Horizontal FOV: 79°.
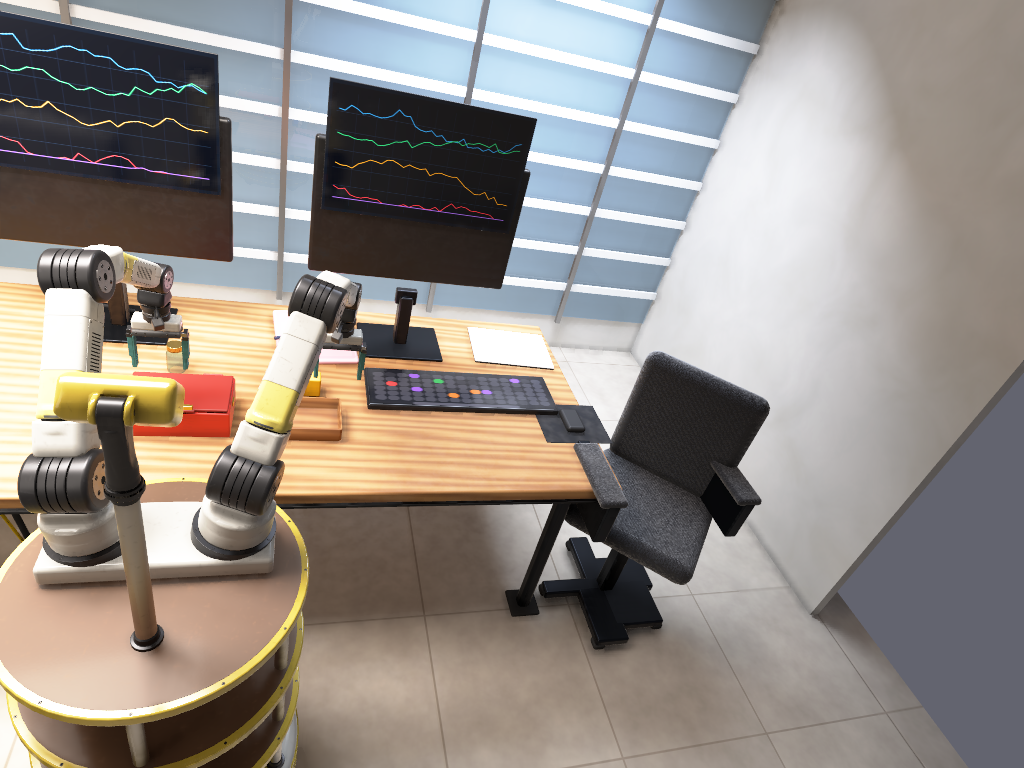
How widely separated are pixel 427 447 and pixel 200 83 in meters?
1.248

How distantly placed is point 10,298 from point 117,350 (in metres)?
0.465

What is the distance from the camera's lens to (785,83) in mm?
3139

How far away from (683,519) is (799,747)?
0.942 m

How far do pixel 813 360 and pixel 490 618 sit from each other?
1850mm

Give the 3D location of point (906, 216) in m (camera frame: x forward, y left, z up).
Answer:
(2.480, -1.563, 0.664)

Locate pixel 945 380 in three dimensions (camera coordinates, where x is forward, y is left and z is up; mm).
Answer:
(2302, -1594, 13)

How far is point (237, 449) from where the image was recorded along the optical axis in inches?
49.01

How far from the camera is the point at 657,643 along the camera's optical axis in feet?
8.279

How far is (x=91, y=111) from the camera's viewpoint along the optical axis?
1754 mm

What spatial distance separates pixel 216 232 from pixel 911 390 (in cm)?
259.4

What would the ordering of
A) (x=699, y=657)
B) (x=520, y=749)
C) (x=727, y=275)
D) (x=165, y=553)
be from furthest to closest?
(x=727, y=275) > (x=699, y=657) > (x=520, y=749) > (x=165, y=553)

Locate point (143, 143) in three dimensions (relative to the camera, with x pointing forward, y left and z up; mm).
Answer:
(1833, 1079, 704)

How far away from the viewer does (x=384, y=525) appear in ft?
8.787

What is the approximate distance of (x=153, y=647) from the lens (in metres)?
1.163

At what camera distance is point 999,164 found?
7.083 ft

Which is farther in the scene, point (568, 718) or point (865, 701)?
point (865, 701)

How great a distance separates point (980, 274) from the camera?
220.2 centimetres

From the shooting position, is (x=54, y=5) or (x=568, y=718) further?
(x=54, y=5)

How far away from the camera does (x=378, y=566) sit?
2.504 m

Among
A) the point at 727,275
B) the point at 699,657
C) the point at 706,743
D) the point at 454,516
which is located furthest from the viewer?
the point at 727,275

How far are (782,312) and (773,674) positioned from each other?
5.408ft
